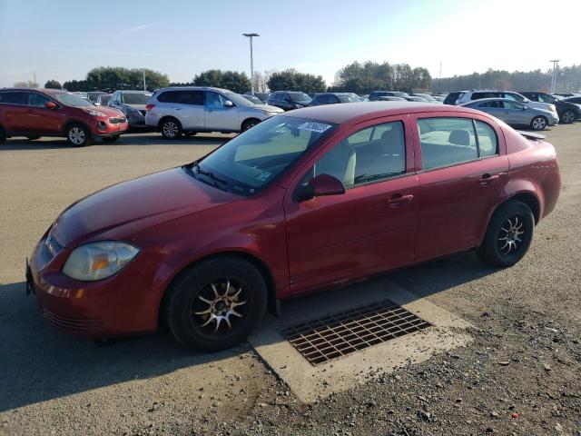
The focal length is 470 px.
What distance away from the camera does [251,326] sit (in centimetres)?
341

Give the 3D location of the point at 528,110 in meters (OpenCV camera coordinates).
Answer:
(10.48, -4.73, 20.73)

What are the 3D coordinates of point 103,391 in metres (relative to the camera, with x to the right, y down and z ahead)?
(-1.15, 1.07, 2.91)

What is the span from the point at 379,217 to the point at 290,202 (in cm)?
81

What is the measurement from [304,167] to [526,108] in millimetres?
20515

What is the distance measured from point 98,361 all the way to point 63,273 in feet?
2.17

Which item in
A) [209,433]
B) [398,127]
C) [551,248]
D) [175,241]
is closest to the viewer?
[209,433]

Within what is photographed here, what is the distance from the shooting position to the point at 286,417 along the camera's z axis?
2672 mm

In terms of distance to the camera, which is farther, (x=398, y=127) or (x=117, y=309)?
(x=398, y=127)

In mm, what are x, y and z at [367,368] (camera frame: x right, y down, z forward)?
(510, 999, 3137)

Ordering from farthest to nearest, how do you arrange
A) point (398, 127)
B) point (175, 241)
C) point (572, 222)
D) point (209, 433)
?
1. point (572, 222)
2. point (398, 127)
3. point (175, 241)
4. point (209, 433)

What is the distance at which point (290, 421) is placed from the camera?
104 inches

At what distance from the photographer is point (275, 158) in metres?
3.90

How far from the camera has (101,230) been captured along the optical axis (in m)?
3.17

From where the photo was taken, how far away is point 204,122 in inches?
620

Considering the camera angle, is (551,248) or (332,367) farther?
(551,248)

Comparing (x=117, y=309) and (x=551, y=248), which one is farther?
(x=551, y=248)

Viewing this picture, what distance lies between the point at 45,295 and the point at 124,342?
0.68m

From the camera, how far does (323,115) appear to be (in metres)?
4.10

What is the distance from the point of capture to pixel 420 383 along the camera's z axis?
2963mm

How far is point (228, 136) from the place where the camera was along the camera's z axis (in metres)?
18.2

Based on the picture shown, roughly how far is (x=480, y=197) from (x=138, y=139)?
13986 mm

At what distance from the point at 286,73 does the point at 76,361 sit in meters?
62.3
